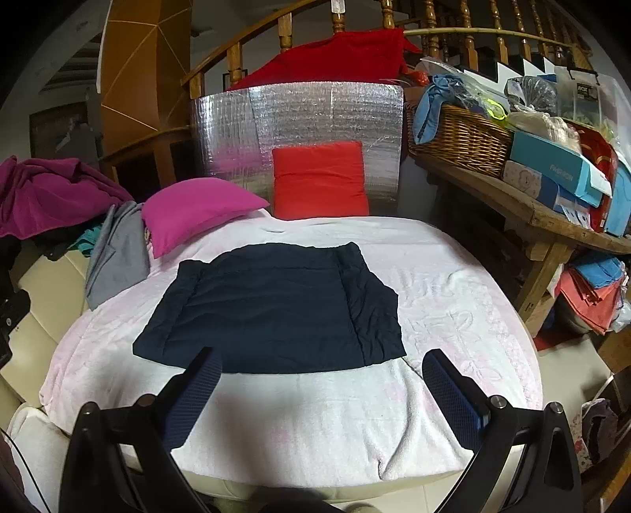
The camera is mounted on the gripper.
[INFO] nearer the camera, the pale blanket located at 453,284 or point 412,171: The pale blanket located at 453,284
[INFO] deeper object, point 447,453 vs the navy garment located at 272,307: The navy garment located at 272,307
[INFO] point 368,144 depth estimate: 1022 mm
